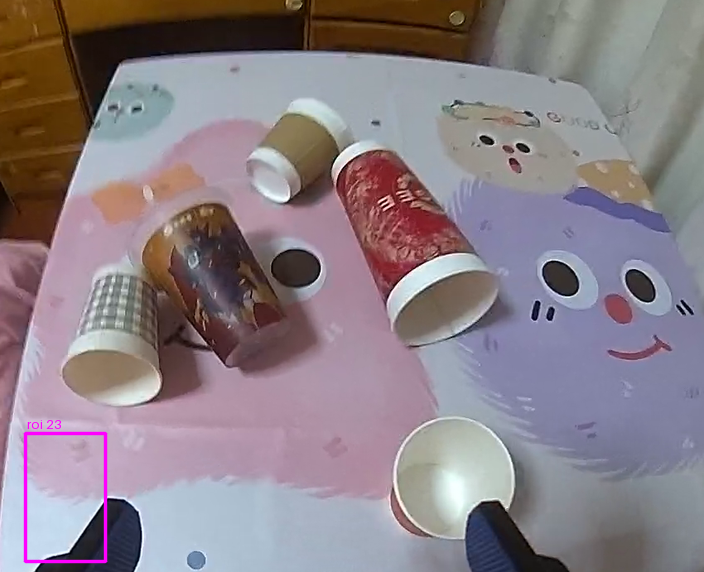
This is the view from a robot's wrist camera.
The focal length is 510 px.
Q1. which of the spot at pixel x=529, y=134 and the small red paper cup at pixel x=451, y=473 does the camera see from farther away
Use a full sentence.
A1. In this photo, of the spot at pixel x=529, y=134 and the small red paper cup at pixel x=451, y=473, the more distant one is the spot at pixel x=529, y=134.

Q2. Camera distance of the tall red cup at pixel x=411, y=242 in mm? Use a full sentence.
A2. The camera depth at the tall red cup at pixel x=411, y=242 is 371 mm.

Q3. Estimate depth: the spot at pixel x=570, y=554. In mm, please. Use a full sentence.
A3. The spot at pixel x=570, y=554 appears at a camera distance of 327 mm.

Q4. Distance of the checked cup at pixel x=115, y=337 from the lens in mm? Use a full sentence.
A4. The checked cup at pixel x=115, y=337 lies at roughly 312 mm from the camera.

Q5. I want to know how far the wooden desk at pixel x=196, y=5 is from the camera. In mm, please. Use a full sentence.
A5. The wooden desk at pixel x=196, y=5 appears at a camera distance of 889 mm.

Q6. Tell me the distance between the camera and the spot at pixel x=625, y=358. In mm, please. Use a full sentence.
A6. Relative to the camera, the spot at pixel x=625, y=358 sits at a depth of 433 mm.

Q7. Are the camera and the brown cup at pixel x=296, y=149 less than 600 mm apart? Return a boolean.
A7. True

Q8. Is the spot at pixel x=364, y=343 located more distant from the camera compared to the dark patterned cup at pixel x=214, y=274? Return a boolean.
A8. True

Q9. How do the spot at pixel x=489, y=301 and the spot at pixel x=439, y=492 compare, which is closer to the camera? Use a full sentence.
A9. In the comparison between the spot at pixel x=489, y=301 and the spot at pixel x=439, y=492, the closer to the camera is the spot at pixel x=439, y=492.

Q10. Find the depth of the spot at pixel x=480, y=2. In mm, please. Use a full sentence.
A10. The estimated depth of the spot at pixel x=480, y=2 from the camera is 938 mm.

